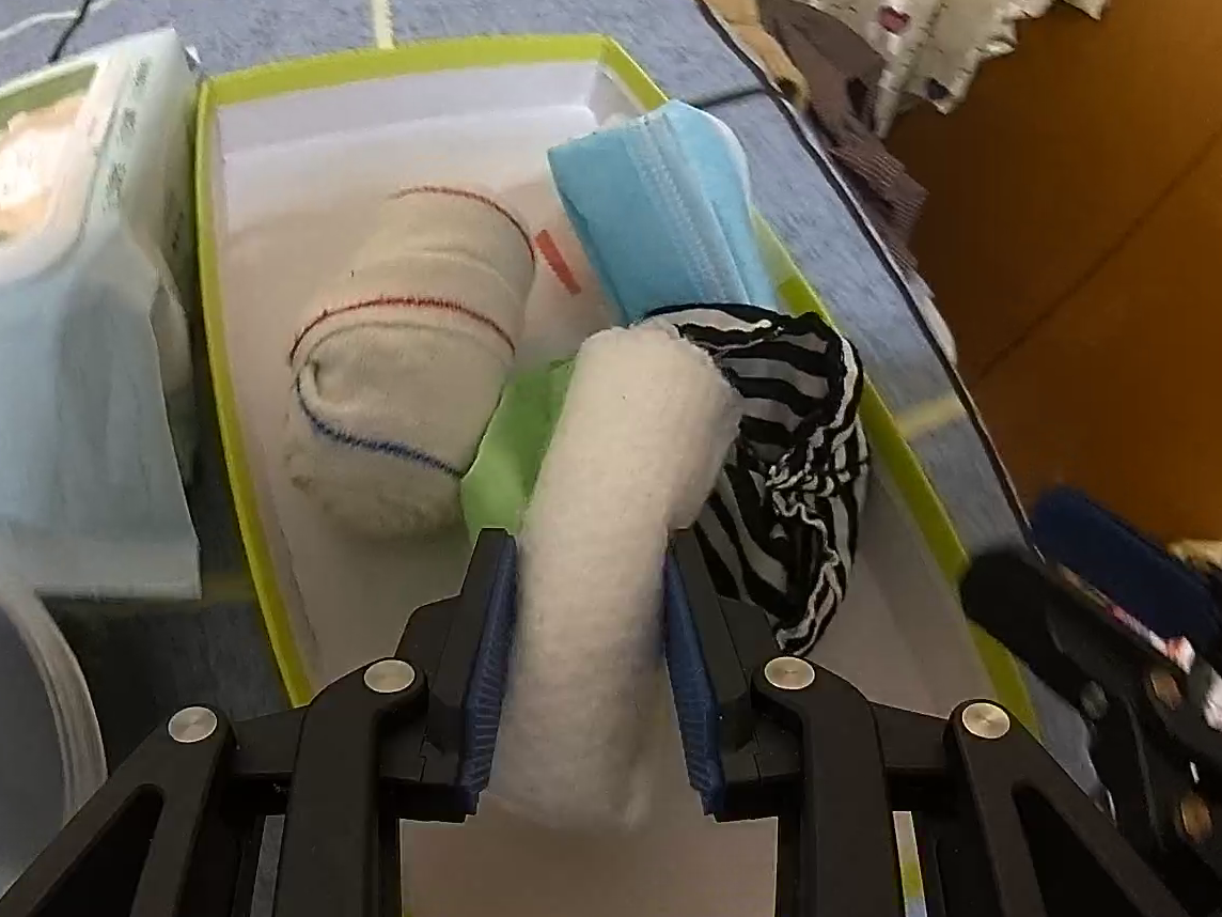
Quick one: is the green-rimmed white box seen at (392, 113) closer to the lens than the cream rolled sock seen at (403, 360), or farther? -> Farther.
To be placed on the green-rimmed white box seen at (392, 113), does the white rolled towel seen at (623, 521) have to go down or up in the frame? -> Up.
Ignoring left and right, is the green-rimmed white box seen at (392, 113) up or down from the black-and-white striped sock seen at (789, 455) in the picture? -> Up.
